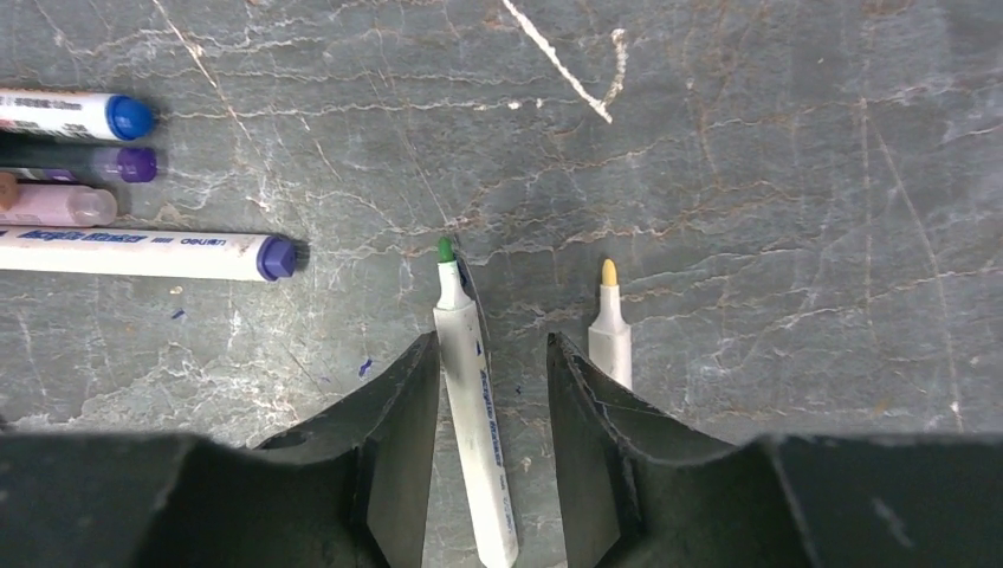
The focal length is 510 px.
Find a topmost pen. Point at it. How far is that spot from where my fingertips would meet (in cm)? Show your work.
Where the fingertips would meet: at (493, 343), depth ~ 15.0 cm
Topmost pen: at (75, 115), depth ~ 13.1 cm
Ahead = object depth - fingertip depth = 13.1 - 15.0 = -1.9 cm
Right of the fingertips ~ -10.8 cm
Down from the fingertips ~ -6.1 cm
Straight-line distance = sqrt(ahead**2 + right**2 + down**2) = sqrt((-1.9)**2 + (-10.8)**2 + (-6.1)**2) = 12.5 cm
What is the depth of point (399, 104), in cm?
14.4
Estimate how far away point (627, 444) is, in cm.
7.1
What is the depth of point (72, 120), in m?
0.131
